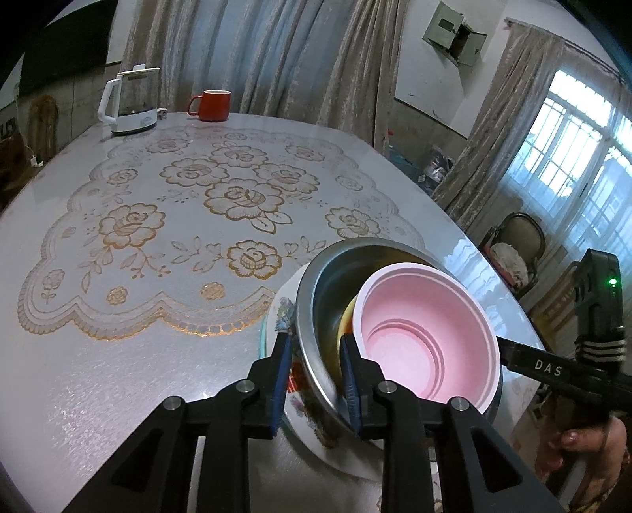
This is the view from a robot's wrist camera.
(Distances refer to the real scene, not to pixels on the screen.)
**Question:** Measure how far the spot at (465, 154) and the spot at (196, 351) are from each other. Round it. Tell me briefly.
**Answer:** Approximately 2.62 metres.

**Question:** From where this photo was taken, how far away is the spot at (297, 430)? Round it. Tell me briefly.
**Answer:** Somewhere near 0.11 metres.

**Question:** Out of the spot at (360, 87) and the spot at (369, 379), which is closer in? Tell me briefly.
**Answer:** That would be the spot at (369, 379).

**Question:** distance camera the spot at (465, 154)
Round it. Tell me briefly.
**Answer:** Looks like 1.83 metres.

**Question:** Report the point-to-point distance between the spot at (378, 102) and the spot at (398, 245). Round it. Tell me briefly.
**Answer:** Around 1.78 metres, point to point.

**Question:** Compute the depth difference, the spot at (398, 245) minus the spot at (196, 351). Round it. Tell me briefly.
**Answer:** Estimated 0.04 metres.

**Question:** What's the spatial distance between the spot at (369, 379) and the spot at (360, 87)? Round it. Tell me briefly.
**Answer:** Roughly 1.91 metres in a straight line.

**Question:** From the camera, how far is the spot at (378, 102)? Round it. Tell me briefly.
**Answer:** I'd estimate 1.41 metres.

